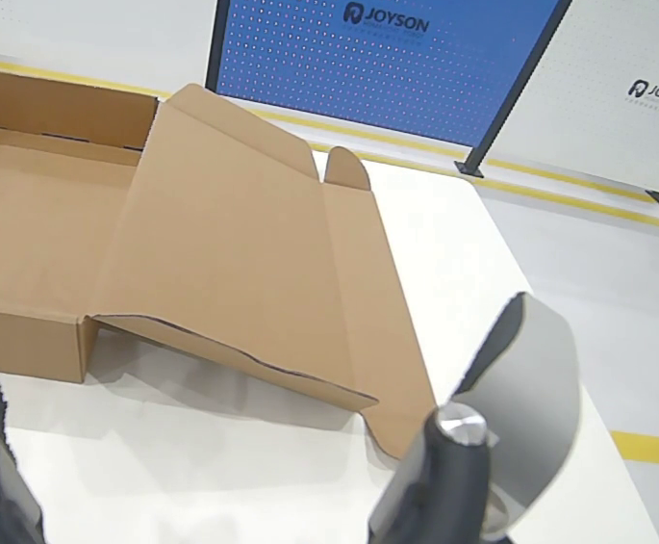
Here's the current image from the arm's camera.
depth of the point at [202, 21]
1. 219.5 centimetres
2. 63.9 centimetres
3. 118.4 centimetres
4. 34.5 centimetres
1. 219.5 centimetres
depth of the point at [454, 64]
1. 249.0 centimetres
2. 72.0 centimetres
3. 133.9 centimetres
1. 249.0 centimetres
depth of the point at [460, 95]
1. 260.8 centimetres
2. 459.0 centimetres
1. 260.8 centimetres
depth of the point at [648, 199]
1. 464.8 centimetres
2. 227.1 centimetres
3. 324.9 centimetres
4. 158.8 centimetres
3. 324.9 centimetres
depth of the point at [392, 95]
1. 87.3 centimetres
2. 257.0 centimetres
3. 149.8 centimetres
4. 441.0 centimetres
2. 257.0 centimetres
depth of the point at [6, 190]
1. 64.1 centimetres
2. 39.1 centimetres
2. 39.1 centimetres
